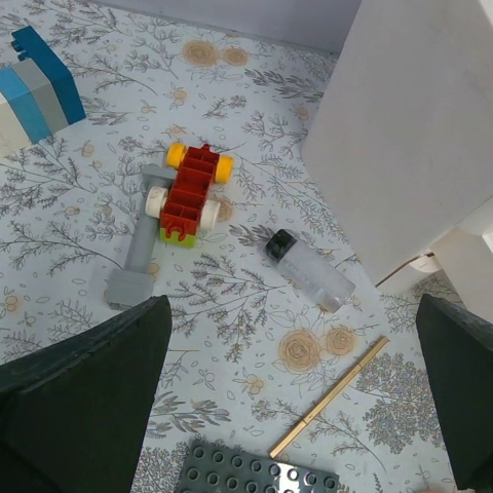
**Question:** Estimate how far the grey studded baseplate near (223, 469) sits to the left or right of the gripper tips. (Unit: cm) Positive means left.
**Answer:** 6.0

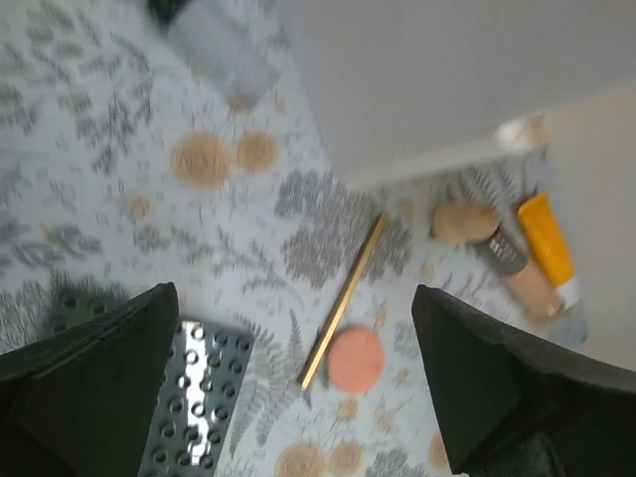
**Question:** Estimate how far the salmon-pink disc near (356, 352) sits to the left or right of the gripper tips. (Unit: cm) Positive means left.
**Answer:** -4.5

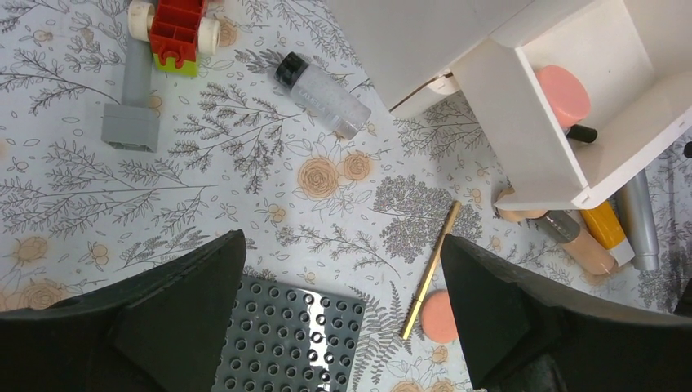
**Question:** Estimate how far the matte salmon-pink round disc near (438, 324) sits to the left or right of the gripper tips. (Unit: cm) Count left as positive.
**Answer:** -9.5

